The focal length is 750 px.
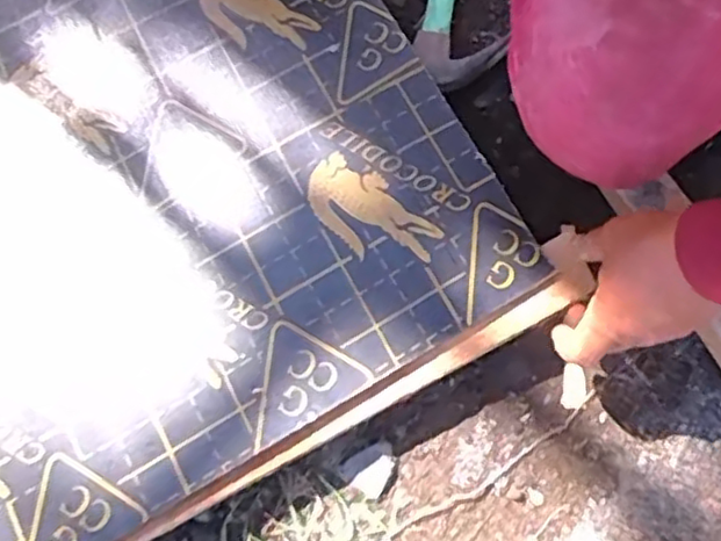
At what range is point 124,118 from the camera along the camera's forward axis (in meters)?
0.600

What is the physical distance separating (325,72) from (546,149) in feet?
0.627

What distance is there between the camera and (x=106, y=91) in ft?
1.989

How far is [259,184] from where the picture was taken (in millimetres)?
574

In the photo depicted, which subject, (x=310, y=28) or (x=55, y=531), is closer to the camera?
(x=55, y=531)

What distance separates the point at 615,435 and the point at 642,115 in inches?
10.08

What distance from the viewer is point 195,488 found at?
1.761 ft

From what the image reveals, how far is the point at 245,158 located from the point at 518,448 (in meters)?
0.298

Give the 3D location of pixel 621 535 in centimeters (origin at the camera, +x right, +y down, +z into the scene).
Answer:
(19.1, 18.8, 56.4)

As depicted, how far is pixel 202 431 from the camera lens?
1.777 ft

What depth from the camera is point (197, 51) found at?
601 millimetres

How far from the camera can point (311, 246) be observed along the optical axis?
561mm

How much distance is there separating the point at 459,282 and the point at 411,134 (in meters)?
0.120

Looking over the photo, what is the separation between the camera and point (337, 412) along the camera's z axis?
0.539m

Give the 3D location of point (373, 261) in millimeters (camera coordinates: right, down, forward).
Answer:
(11, -9, 553)

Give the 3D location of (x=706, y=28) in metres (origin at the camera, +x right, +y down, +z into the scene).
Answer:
(0.200, -0.139, 0.403)

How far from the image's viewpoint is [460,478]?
57.7cm

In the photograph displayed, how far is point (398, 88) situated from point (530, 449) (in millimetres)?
291

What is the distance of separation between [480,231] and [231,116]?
0.695 feet

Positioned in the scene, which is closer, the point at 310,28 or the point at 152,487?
the point at 152,487
